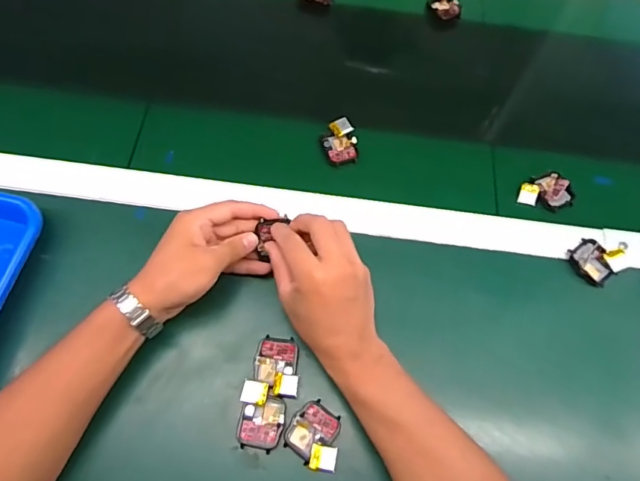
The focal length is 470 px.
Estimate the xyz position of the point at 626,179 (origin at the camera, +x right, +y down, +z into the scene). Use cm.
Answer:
(34.8, -6.9, 52.9)

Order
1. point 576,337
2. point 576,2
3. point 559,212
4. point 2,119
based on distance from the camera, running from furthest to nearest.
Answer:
point 576,2, point 2,119, point 559,212, point 576,337

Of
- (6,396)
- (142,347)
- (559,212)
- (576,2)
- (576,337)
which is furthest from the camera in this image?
(576,2)

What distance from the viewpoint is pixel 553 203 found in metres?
0.511

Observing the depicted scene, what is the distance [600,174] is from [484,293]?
0.674ft

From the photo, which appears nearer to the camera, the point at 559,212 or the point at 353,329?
the point at 353,329

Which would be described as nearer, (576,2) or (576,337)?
(576,337)

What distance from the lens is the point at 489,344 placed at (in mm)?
468

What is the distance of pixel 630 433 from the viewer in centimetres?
42.4

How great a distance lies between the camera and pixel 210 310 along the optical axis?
1.477ft

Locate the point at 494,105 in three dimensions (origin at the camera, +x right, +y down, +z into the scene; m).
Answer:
(0.379, -0.293, 1.013)

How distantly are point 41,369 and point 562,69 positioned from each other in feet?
2.724

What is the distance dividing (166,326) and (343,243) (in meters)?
0.183

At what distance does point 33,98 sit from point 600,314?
2.326ft

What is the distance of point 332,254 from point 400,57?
0.784 m

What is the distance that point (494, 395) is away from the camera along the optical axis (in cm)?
45.3

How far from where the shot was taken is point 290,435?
0.406m

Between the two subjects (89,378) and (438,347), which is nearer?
(89,378)

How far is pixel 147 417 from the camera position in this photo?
40.2 centimetres

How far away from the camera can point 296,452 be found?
0.402 meters

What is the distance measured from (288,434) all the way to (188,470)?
87mm

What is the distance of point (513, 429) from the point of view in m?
0.439

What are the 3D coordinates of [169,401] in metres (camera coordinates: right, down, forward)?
(-0.133, 0.142, 0.411)
